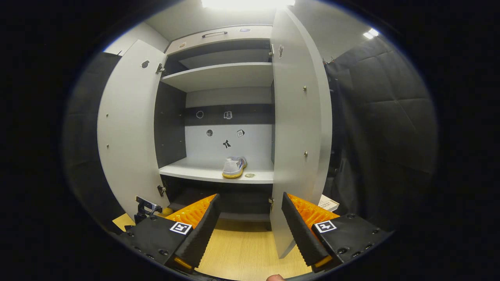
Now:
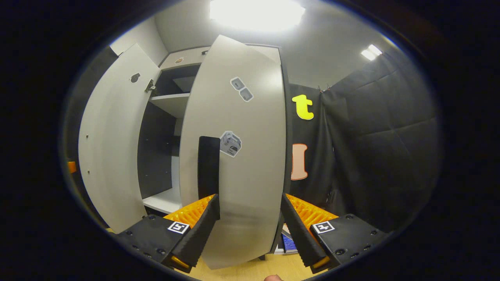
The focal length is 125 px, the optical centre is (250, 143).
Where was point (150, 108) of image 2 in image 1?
[162, 87]
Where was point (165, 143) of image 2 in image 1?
[178, 115]
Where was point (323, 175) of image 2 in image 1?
hidden
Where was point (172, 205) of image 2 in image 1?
[188, 170]
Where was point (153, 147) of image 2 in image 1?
[167, 120]
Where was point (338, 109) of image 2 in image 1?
[342, 79]
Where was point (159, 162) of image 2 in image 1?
[174, 133]
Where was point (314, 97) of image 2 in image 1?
hidden
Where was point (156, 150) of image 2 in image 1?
[170, 122]
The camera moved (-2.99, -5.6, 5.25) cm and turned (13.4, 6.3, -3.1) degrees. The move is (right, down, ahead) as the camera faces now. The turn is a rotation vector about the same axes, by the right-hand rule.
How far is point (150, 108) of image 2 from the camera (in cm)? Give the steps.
Same point in image 1: (162, 87)
Lens distortion: too large to triangulate
Depth ~ 35.2 cm
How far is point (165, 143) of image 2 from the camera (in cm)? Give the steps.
Same point in image 1: (178, 115)
Lens distortion: too large to triangulate
Depth ~ 50.6 cm
